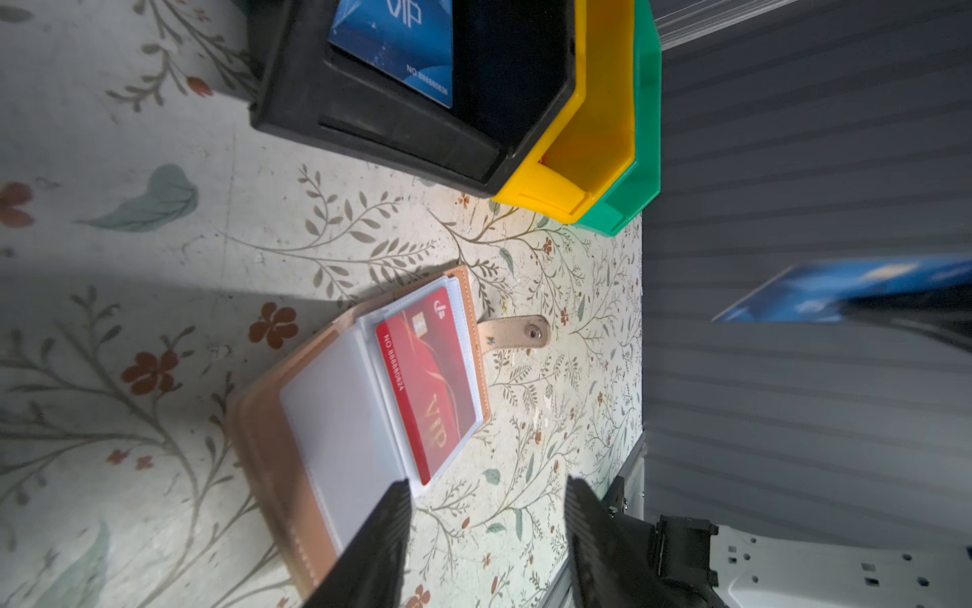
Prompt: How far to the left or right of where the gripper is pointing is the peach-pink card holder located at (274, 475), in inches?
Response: left by 3 in

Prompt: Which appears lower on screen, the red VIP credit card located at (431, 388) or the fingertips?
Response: the fingertips

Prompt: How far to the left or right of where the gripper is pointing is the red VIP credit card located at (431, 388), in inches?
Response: left by 1 in

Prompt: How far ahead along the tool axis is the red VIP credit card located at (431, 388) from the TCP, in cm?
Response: 8 cm

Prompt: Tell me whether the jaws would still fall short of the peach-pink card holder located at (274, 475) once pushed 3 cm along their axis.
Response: no

